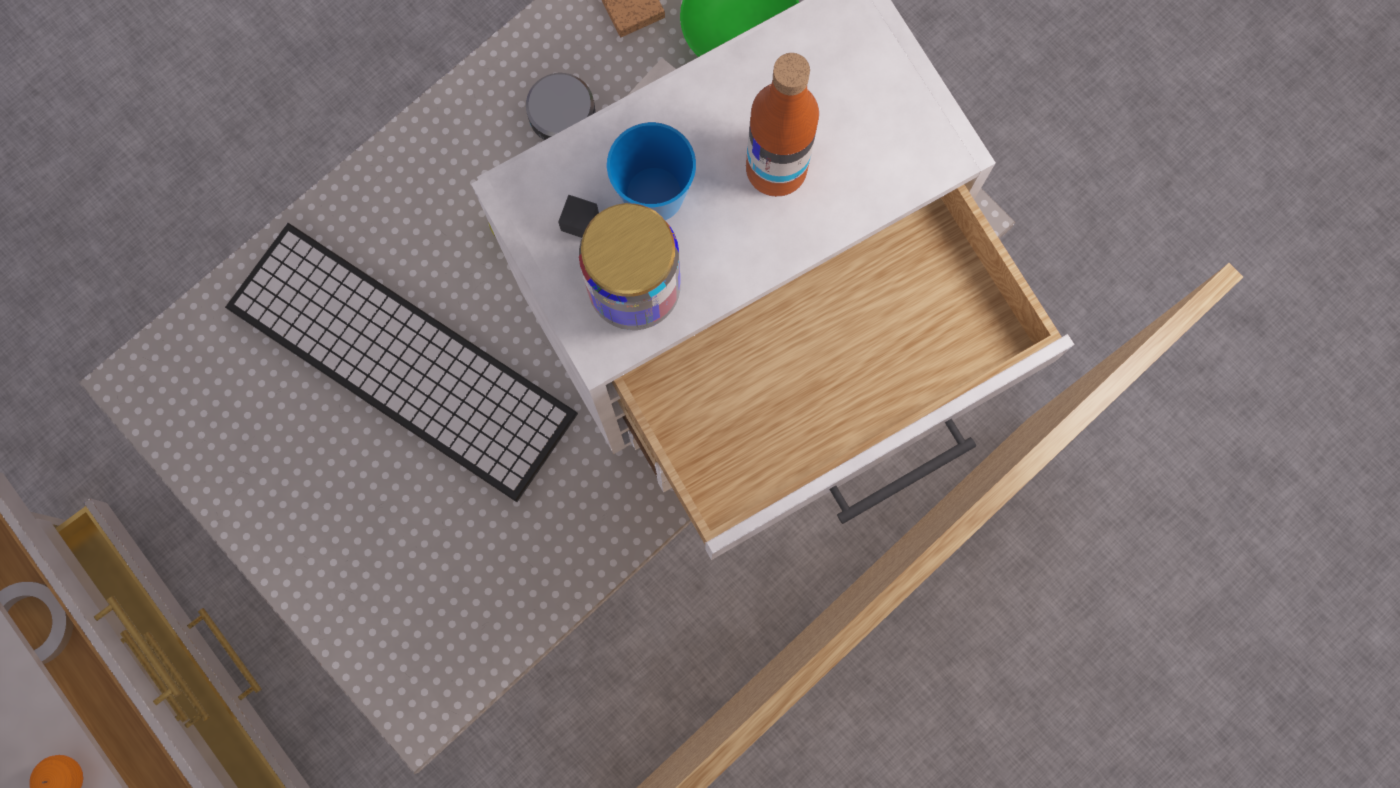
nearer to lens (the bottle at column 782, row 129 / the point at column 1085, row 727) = the bottle at column 782, row 129
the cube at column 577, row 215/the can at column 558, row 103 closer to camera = the cube
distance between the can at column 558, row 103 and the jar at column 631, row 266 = 0.62 m
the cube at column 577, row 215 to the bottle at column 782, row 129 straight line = 0.23 m
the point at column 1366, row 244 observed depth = 2.45 m
